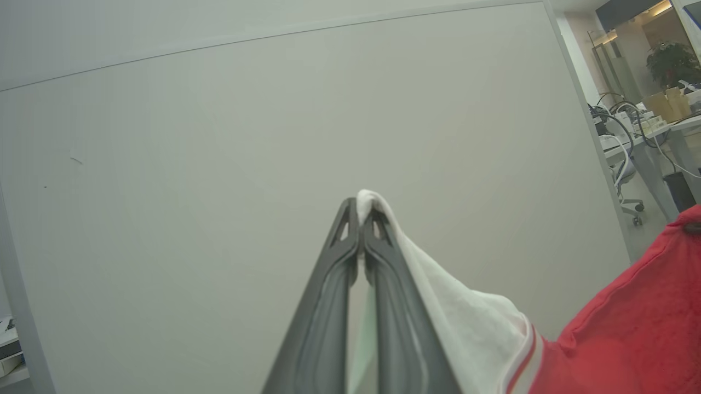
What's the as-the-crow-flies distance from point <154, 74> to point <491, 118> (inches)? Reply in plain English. Between point <154, 74> and point <491, 118>, the distance is 28.7 inches.
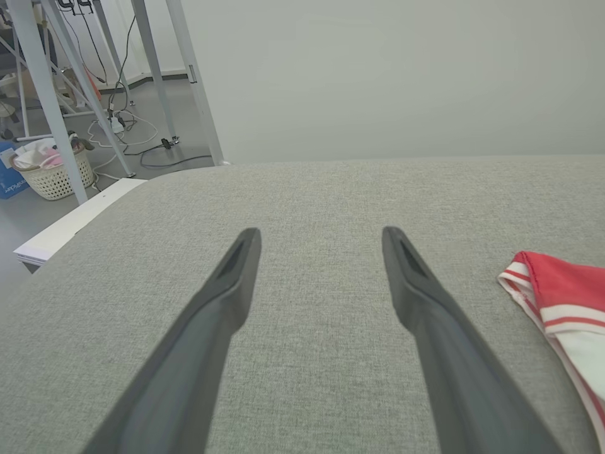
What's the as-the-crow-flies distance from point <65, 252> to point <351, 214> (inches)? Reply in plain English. Between point <65, 252> and point <351, 214>, the distance is 12.6 inches.
